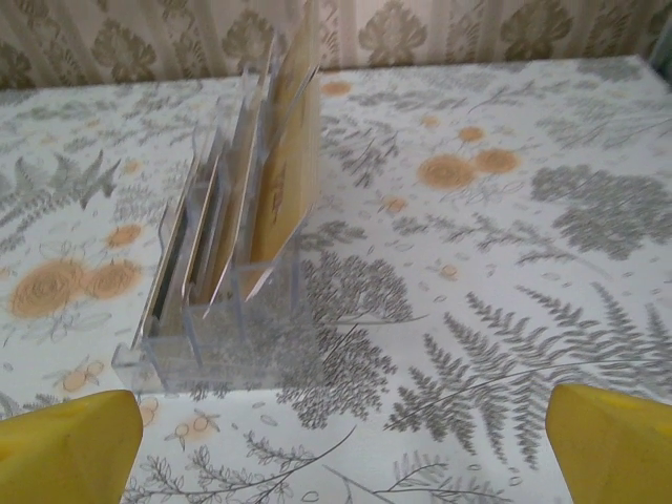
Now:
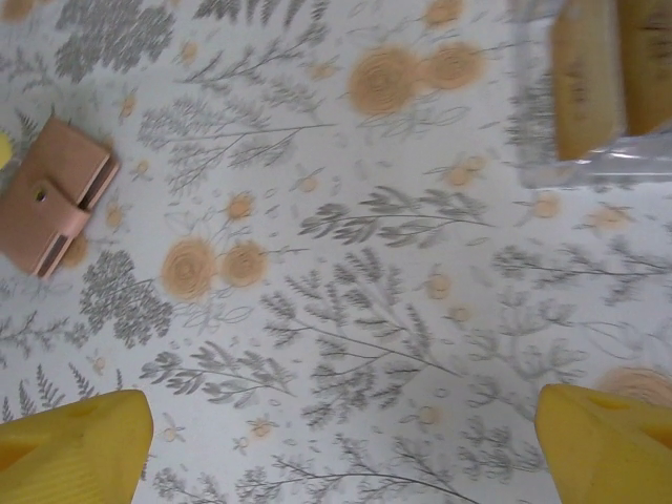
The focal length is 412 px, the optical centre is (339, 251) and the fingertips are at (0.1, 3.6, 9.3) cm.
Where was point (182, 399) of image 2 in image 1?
out of view
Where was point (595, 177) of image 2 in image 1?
[196, 384]
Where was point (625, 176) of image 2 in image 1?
[221, 383]
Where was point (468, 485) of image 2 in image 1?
out of view
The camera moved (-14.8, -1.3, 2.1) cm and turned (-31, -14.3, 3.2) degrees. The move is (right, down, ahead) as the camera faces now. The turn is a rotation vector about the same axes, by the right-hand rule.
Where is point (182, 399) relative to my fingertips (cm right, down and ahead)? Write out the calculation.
Same point in image 1: out of view, so can't triangulate
Estimated depth ~ 25.6 cm
Right of the camera = (x - centre x) * depth / focal length = (182 - 339) * 25.6 / 412 = -9.8 cm
Down from the camera = (y - centre y) * depth / focal length = (399 - 251) * 25.6 / 412 = 9.2 cm
From the fingertips = (right, down, depth) - fingertips = (-9.8, 9.2, 25.6) - (0.1, 3.6, 9.3) = (-9.9, 5.6, 16.3) cm
Would closing now pinch that exact spot? no
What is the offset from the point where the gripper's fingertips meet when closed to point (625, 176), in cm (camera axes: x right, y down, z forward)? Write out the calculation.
Same point in image 1: (221, 383)
Lens distortion: small
With the camera's turn undone = (221, 383) rotated by (31, 14.3, -3.2) degrees = (332, 156)
Shift in x = 332 - 625 = -293 px
Pixels from centre = 332 - 339 = -7 px
Depth = (focal length * move right - pixels from centre * move ahead) / shift = (412 * (-14.8) - (-7) * 2.1) / (-293) = (-6097.6 - (-14.7)) / (-293) = -6082.9 / (-293) = 20.8 cm
Right of the camera ~ 14.7 cm
Down from the camera ~ -3.8 cm
From the fingertips = (right, down, depth) - fingertips = (14.7, -3.8, 20.8) - (0.1, 3.6, 9.3) = (14.6, -7.4, 11.5) cm
Would closing now pinch that exact spot? no
